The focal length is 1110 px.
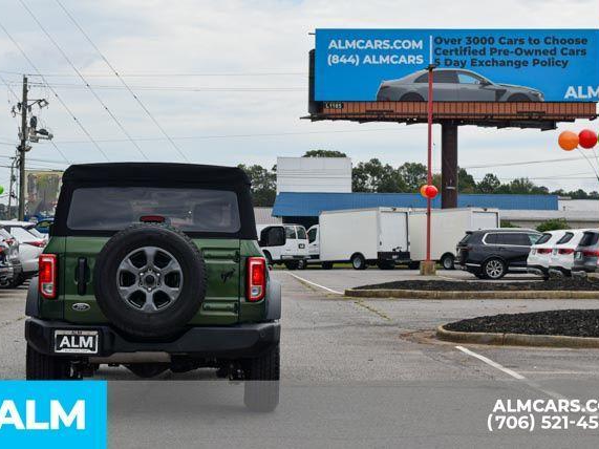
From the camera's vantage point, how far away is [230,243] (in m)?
8.84

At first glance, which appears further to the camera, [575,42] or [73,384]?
[575,42]

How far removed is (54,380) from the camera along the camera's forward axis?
9034 mm

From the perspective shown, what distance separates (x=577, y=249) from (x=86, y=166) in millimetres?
22638

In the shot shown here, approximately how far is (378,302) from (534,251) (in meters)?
10.3

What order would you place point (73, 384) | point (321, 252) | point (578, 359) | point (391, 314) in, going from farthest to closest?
point (321, 252), point (391, 314), point (578, 359), point (73, 384)

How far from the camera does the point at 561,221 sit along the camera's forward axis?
74283 millimetres

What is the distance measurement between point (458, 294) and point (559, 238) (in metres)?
8.18

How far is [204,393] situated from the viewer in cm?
1038

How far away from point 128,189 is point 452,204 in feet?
173

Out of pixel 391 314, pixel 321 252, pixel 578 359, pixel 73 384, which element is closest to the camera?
pixel 73 384

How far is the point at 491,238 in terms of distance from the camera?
122ft

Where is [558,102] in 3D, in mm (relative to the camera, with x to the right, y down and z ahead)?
(14359, -6773, 61530)

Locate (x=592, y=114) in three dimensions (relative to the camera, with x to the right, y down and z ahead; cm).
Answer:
(1631, -611, 6186)

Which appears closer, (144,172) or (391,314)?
(144,172)

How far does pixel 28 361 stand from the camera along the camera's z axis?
30.0 ft

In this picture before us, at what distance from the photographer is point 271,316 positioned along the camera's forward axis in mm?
9041

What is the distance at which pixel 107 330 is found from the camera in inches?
337

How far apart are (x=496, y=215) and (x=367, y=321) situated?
31677 mm

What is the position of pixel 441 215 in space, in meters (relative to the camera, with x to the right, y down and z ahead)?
(6.54, -0.41, 51.29)

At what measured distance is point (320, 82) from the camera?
198 ft

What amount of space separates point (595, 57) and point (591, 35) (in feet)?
4.05

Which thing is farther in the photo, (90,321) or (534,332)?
(534,332)
